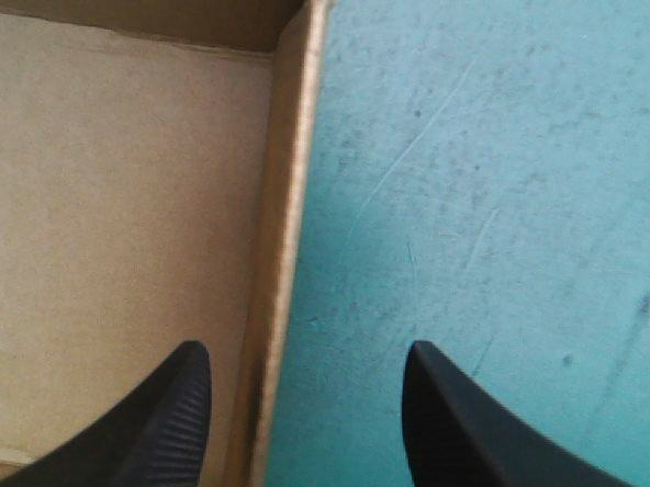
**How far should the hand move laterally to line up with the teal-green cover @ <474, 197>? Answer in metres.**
That's 0.067 m to the right.

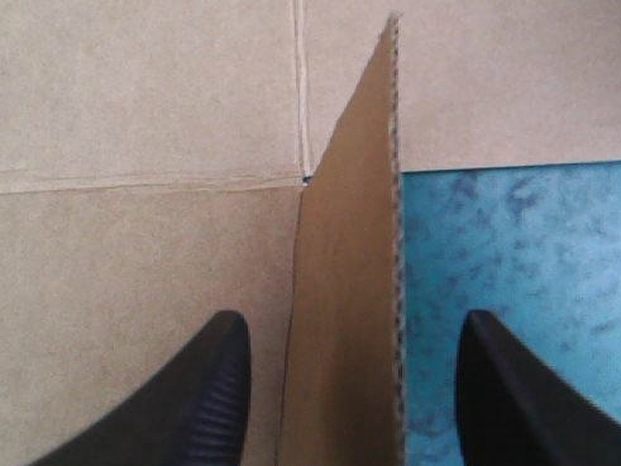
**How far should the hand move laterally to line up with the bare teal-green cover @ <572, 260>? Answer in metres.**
That's 0.060 m to the right.

